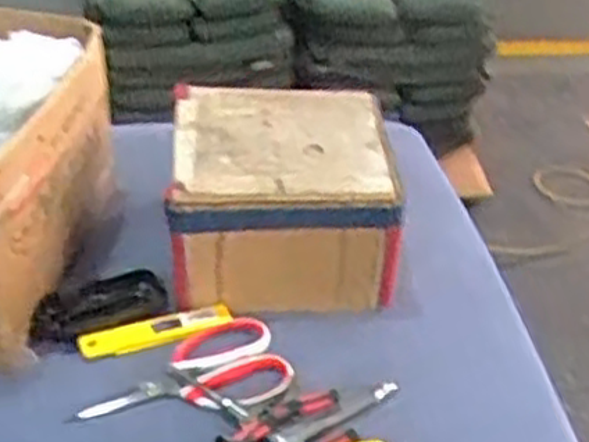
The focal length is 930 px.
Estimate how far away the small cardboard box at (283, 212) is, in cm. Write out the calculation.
Edges: (165, 198), (404, 198)
True size parallel to the image plane ≈ 23.6 cm
Size in the image = 404 - 165 = 239 px
Distance = focal length × true size / size in the image = 930 × 23.6 / 239 = 91.8 cm
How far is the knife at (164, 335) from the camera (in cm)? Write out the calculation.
Edges: (78, 351), (231, 314)
True size parallel to the image plane ≈ 14.1 cm
Size in the image = √((231 - 78)² + (351 - 314)²) = 157 px
Distance = focal length × true size / size in the image = 930 × 14.1 / 157 = 83.5 cm
